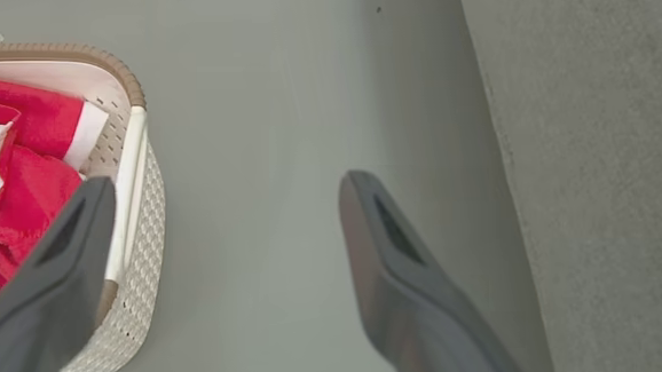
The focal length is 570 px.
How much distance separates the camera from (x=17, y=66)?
365 millimetres

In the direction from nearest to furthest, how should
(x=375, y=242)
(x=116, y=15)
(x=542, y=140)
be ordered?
(x=375, y=242) → (x=542, y=140) → (x=116, y=15)

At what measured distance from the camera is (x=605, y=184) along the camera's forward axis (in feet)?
0.823

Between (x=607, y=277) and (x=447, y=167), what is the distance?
0.831 ft

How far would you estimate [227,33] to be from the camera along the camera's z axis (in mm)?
571

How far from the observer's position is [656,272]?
22.4 centimetres

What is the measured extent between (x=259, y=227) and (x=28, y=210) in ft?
0.624

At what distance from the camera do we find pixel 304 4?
58.8 cm

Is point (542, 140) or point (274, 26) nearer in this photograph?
point (542, 140)

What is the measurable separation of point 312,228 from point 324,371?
11.3 cm

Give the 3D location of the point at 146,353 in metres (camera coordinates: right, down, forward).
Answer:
(-0.142, 0.131, 0.426)

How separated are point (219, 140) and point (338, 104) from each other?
0.114 meters

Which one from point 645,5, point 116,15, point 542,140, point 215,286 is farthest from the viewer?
point 116,15

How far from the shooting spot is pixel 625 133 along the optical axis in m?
0.235

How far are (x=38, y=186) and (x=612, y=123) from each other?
327 millimetres

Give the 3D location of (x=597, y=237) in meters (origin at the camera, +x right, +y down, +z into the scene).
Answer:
(0.106, 0.021, 0.260)

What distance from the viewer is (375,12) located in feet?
1.909

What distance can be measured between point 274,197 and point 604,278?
0.280 meters

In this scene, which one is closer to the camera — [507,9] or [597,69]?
[597,69]

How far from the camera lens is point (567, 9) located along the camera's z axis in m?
0.268

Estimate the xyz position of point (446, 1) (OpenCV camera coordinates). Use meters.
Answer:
(0.110, -0.180, 0.584)

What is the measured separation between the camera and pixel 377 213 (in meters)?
0.101

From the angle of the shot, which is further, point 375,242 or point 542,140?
point 542,140
